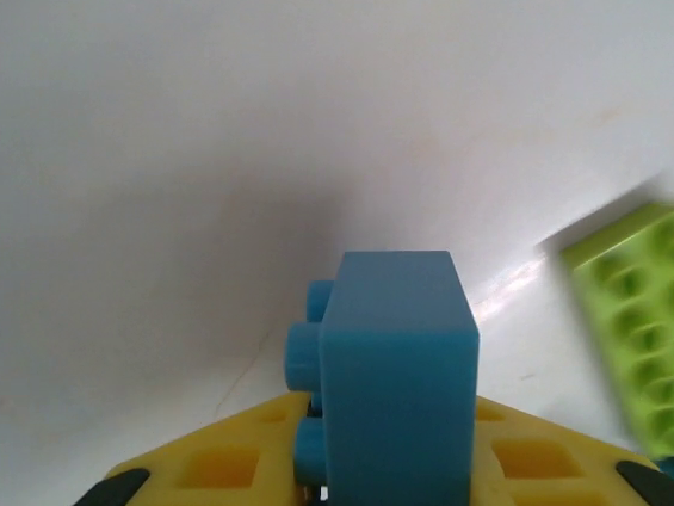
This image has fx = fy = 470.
**Question:** Drawing a vertical divider line midway between the blue lego near (397, 386) and the lime lego near (666, 326), which side of it is the blue lego near (397, 386) on, left or right?
**Answer:** Left

**Question:** If a box is put right beside the lime lego near (666, 326) on its left-hand side in the picture, is it horizontally closer to the blue lego near (397, 386) than the lime lego near (666, 326) is?
**Answer:** Yes

**Question:** If a photographer sorted just the lime lego near (666, 326) and the blue lego near (397, 386) into near and far layers, would the blue lego near (397, 386) go in the background or the foreground?
**Answer:** The foreground

